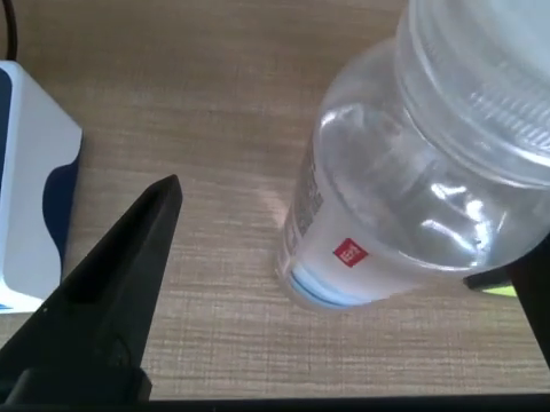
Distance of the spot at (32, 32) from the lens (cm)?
About 27.7 cm
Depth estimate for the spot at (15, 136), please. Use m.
About 0.176 m
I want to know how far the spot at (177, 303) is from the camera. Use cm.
About 21.4 cm
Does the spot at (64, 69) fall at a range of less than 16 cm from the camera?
No
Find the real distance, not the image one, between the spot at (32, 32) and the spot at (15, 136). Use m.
About 0.149 m
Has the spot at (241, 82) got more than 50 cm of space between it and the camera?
No
